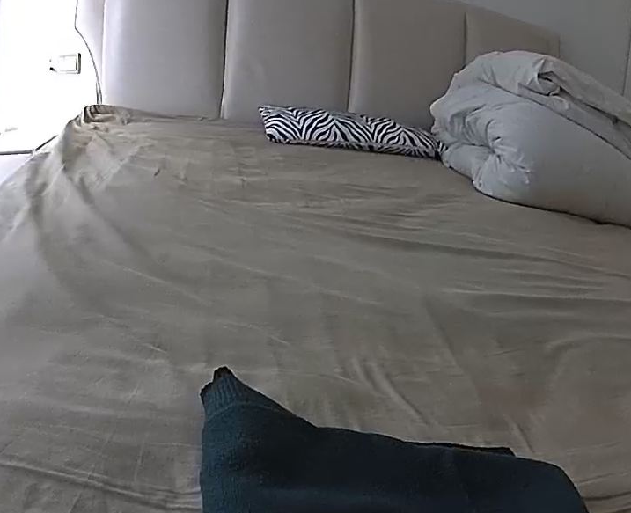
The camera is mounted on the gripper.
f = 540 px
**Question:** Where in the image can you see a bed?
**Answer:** (208, 286)

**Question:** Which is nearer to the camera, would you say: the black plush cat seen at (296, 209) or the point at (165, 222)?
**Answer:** no black plush cat in this image

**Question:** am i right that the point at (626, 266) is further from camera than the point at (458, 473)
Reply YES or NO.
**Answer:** YES

